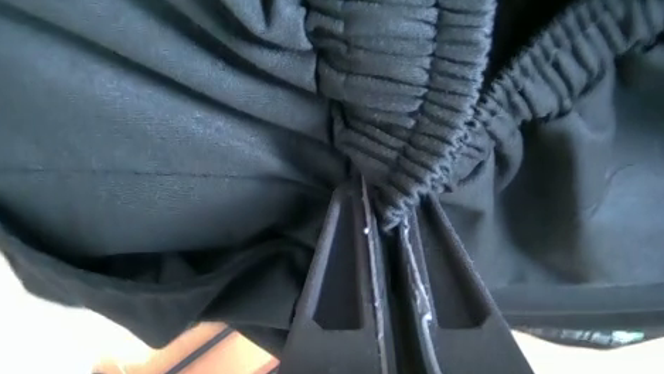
- In this image, which is closer: pixel (109, 357) or pixel (557, 373)? Tell me briefly.
- It's pixel (557, 373).
- Compute the depth of pixel (9, 352) in camera coordinates. Report lengths in m. Tell me briefly.
- Its depth is about 0.999 meters.
- Compute the depth of pixel (94, 342) in camera coordinates. Report lengths in m. Tell me briefly.
- 1.196 meters or so.
- how much further is pixel (159, 361) than pixel (55, 315) from the cam
Report lengths in m. Tell me briefly.
- Approximately 0.159 meters.
- How far into the scene is pixel (95, 371), counting from the camera? Report lengths in m. Tell me briefly.
- About 1.179 meters from the camera.
- Find the distance between pixel (55, 315) and pixel (109, 357). Report lengths in m. Tell me briefly.
- Around 0.249 meters.
